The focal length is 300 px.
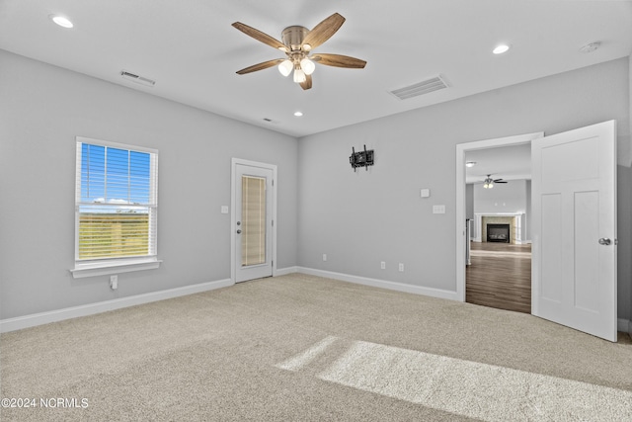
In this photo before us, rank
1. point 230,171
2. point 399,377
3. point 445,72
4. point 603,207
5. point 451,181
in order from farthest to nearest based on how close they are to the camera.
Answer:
point 230,171, point 451,181, point 445,72, point 603,207, point 399,377

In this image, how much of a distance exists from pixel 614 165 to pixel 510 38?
1499 mm

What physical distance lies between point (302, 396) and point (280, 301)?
7.15 ft

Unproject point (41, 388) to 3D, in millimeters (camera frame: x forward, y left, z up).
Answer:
(1969, 1771, -1149)

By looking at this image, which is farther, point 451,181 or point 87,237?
point 451,181

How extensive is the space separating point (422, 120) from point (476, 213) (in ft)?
34.3

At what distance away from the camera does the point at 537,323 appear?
10.5 ft

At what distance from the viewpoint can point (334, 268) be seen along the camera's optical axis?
219 inches

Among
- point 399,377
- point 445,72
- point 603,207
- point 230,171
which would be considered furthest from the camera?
point 230,171

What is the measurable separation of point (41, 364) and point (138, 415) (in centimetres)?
123

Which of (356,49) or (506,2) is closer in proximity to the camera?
(506,2)

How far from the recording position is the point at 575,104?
10.8 feet

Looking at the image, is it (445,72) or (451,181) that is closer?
(445,72)

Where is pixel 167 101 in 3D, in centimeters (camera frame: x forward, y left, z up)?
(421, 206, 152)

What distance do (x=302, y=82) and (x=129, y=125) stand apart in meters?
2.37

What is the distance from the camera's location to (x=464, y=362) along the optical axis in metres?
2.35

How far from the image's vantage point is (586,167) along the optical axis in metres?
3.00

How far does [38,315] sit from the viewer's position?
3109 mm

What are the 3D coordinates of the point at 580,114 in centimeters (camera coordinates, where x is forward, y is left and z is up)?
(328, -284, 104)

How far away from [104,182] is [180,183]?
93 cm

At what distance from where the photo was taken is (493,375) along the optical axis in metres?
2.16

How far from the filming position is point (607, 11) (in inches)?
93.4

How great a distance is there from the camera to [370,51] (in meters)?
2.99
